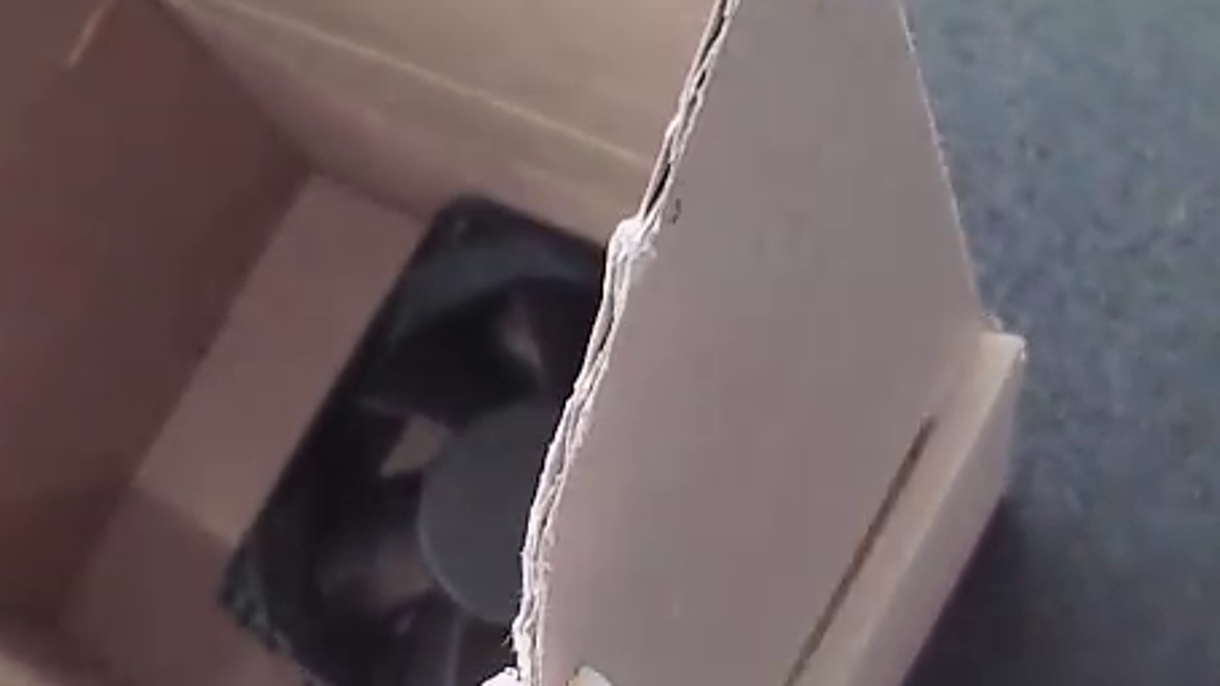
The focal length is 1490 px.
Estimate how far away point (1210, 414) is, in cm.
26.1
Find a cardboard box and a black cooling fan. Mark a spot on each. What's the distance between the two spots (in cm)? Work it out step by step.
Cardboard box: at (100, 204), depth ~ 27.4 cm
Black cooling fan: at (376, 572), depth ~ 27.3 cm
Offset in the image plane ~ 9.0 cm
Depth offset = 27.4 - 27.3 = 0.1 cm
Straight-line distance = sqrt(offset in the image plane**2 + depth offset**2) = sqrt(9.0**2 + 0.1**2) = 9.0 cm
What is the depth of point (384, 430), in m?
0.273
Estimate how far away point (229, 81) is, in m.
0.284
